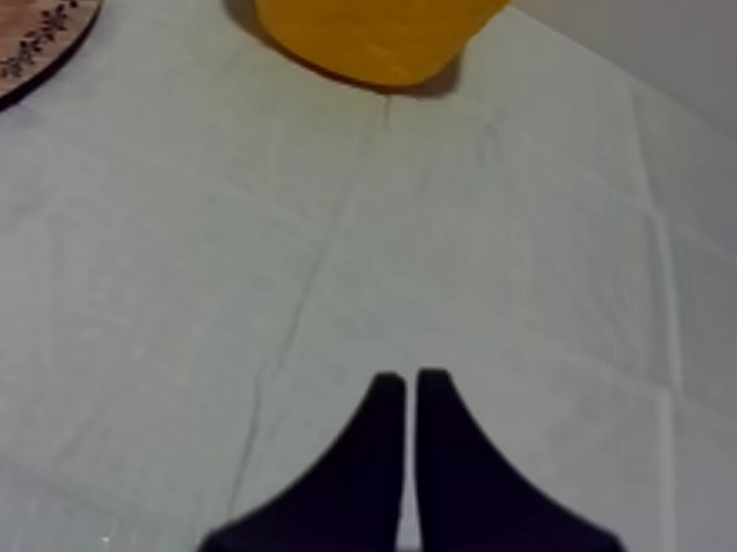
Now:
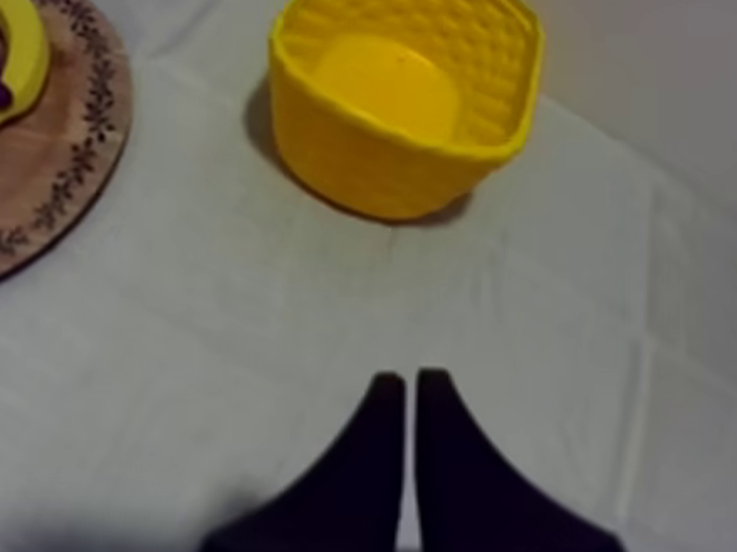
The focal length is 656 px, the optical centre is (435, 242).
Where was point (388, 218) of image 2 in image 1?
[381, 85]
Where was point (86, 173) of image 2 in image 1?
[57, 32]
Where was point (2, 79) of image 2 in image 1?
out of view
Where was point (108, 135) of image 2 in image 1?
[81, 2]
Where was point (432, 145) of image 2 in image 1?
out of view
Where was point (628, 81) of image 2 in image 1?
out of view
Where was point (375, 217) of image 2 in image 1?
[365, 87]
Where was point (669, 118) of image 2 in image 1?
[637, 21]
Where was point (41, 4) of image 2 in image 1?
out of view
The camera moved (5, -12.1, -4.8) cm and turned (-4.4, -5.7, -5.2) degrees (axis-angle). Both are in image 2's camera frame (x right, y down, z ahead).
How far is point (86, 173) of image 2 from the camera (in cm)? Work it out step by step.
Same point in image 1: (57, 32)
Lens distortion: too large to triangulate
Estimated depth ~ 37.7 cm
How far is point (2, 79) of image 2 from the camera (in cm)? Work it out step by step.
Same point in image 1: out of view, so can't triangulate
Estimated depth ~ 36.2 cm
